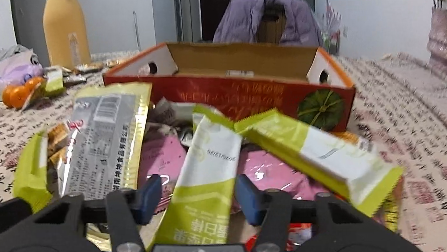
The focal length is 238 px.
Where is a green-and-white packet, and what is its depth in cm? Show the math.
Pixel: (208, 167)
Endpoints: (178, 178), (232, 199)
Apparent span = sqrt((232 - 178)^2 + (199 - 178)^2) = 58 px
Actual span: about 4.2 cm
Distance from the camera = focal length * actual span / apparent span = 238 * 4.2 / 58 = 17.2 cm
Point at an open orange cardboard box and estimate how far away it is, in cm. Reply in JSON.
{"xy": [224, 92], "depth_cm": 27.0}
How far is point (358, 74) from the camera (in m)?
0.489
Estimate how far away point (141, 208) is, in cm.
8.9
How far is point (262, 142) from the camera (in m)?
0.210
